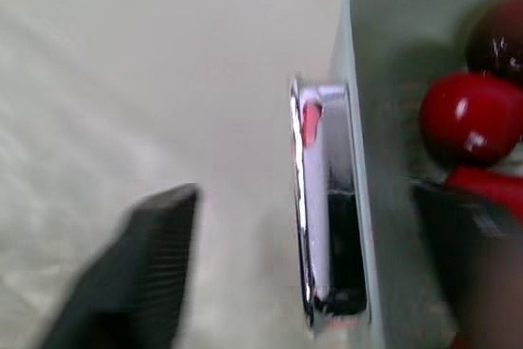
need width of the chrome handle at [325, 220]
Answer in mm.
12 mm.
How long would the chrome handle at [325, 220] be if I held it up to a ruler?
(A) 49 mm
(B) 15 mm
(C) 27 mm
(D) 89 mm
A
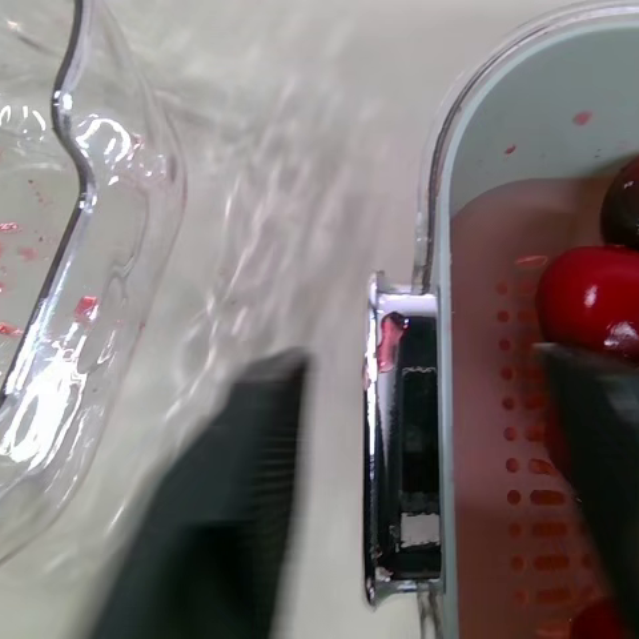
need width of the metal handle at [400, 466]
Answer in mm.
12 mm.
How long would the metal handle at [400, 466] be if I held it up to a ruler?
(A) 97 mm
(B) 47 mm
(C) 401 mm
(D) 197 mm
B
